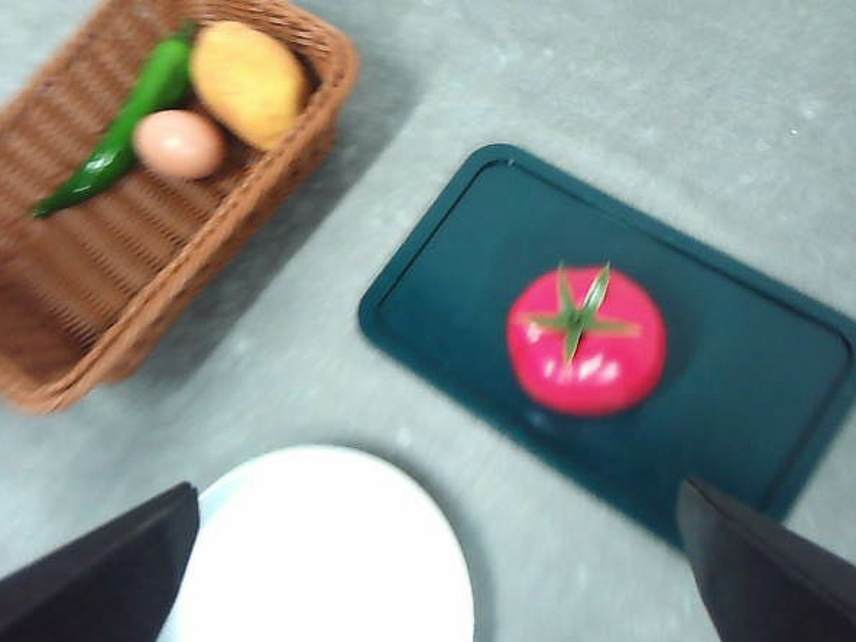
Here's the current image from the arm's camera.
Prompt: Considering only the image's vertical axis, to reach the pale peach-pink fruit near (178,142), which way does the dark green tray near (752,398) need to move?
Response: up

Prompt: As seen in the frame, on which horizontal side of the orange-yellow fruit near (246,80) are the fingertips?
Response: right

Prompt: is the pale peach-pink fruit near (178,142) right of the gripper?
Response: nope

